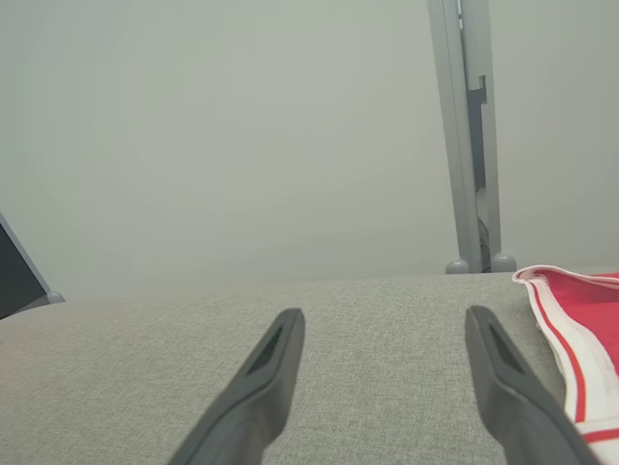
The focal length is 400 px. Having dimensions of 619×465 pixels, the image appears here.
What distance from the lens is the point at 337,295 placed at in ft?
1.195

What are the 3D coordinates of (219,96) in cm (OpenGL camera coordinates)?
(-14.0, 21.4, -67.4)

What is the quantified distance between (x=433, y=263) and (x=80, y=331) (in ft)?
1.615

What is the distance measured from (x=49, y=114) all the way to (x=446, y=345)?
2.790ft

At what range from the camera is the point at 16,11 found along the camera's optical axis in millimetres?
742

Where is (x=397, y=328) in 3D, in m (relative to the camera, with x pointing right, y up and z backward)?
(0.064, -0.070, -0.284)

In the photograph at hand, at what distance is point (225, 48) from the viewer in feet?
2.081

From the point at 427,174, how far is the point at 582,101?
8.99 inches

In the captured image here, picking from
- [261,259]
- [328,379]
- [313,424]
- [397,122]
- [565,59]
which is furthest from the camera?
[261,259]

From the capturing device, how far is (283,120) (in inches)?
25.56

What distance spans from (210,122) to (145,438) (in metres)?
0.547

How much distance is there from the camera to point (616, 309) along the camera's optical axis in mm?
203

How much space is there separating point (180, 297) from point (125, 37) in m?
0.459

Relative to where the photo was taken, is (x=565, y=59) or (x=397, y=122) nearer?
(x=565, y=59)

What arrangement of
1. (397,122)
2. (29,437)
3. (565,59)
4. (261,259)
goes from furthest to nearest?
(261,259) → (397,122) → (565,59) → (29,437)

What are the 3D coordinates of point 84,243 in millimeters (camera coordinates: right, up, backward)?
(-475, -24, -939)

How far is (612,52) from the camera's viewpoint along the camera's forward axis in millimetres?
445

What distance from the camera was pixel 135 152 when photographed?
2.574 ft

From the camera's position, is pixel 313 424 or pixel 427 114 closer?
pixel 313 424

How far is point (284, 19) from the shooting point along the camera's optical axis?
583 mm

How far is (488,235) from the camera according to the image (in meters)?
0.612

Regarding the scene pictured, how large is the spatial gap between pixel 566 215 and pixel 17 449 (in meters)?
0.655

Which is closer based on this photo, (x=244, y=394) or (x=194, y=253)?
(x=244, y=394)
